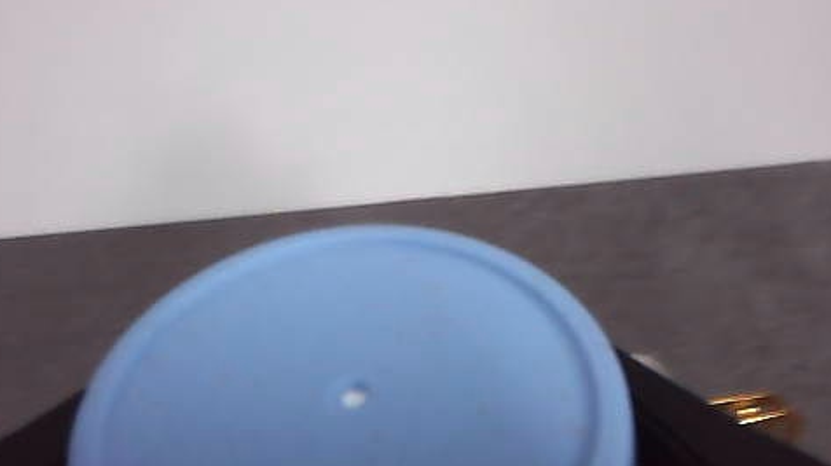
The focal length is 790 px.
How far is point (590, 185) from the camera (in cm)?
82.9
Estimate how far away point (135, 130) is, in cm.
65.8
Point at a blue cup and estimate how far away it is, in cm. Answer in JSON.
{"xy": [362, 418], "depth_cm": 8.2}
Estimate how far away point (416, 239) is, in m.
0.100
